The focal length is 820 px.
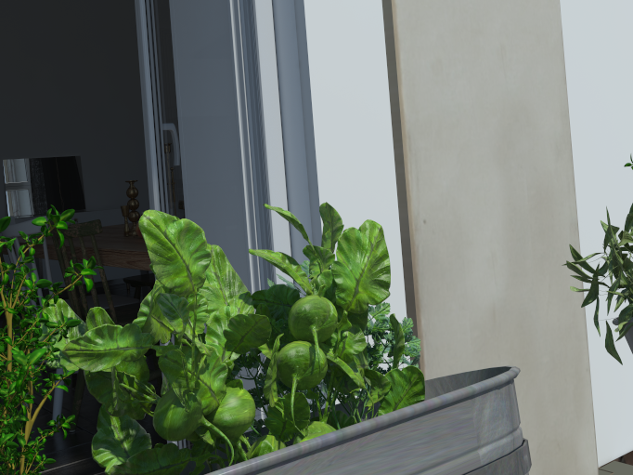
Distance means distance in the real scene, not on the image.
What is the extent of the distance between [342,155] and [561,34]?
808 millimetres

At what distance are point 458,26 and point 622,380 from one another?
4.16ft

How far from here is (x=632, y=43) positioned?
102 inches

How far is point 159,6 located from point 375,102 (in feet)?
43.6

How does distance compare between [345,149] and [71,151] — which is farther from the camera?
[71,151]

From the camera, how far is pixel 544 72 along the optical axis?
2171mm

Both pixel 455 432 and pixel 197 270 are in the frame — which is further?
pixel 455 432

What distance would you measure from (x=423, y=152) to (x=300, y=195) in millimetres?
306

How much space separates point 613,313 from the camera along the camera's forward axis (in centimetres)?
252

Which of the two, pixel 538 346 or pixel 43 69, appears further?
pixel 43 69

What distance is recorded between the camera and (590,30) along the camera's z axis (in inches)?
96.5

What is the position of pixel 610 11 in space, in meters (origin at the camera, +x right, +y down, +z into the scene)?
(0.93, -0.71, 2.51)

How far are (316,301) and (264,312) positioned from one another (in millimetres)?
52

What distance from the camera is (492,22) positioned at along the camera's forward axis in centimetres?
204

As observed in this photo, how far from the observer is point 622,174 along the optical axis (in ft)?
8.37

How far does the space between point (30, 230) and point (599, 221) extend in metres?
2.18

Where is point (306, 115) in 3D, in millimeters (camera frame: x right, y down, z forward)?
(-22, -275, 1834)

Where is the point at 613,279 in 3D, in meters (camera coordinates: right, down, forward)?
(0.92, 0.13, 2.52)

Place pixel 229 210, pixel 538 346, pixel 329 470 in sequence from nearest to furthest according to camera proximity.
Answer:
pixel 329 470 → pixel 538 346 → pixel 229 210

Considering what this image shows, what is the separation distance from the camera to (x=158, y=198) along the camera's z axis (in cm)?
235

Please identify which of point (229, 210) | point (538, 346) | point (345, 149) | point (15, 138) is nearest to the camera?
point (345, 149)

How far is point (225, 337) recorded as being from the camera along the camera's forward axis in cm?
54

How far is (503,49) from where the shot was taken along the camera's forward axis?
81.5 inches
